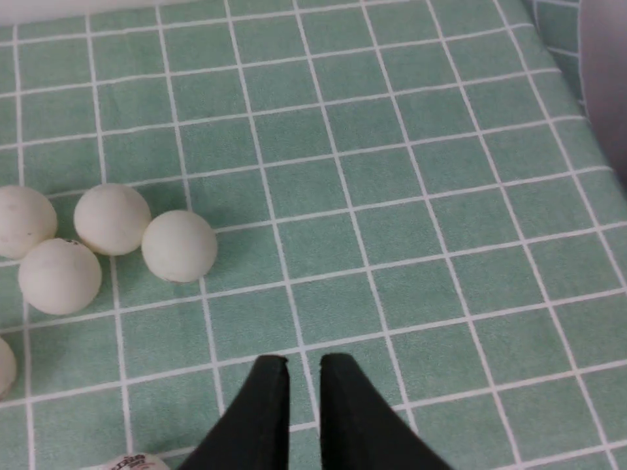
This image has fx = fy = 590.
Operator: depth from camera for point <447, 218>
(in mm) No need to be exact. Answer in a sentence.
Robot: The estimated depth of point <447, 218> from the camera is 338 millimeters.
Operator: What's the z-distance of point <415, 20> from the camera, in mm? No need to be exact. Answer in a sentence.
Robot: The depth of point <415, 20> is 394 millimeters.
Operator: What's the range from the camera to point <523, 232>, in mm? No need to be exact. Answer in a sentence.
Robot: Looking through the camera, point <523, 232> is about 334 millimeters away.
Operator: What distance is point <296, 331> from the camera at, in mm? No need to be exact. Answer in a sentence.
Robot: Point <296, 331> is at a depth of 314 millimeters.
Operator: Is the camera closer to point <354, 322> than to point <82, 94>? Yes or no?
Robot: yes
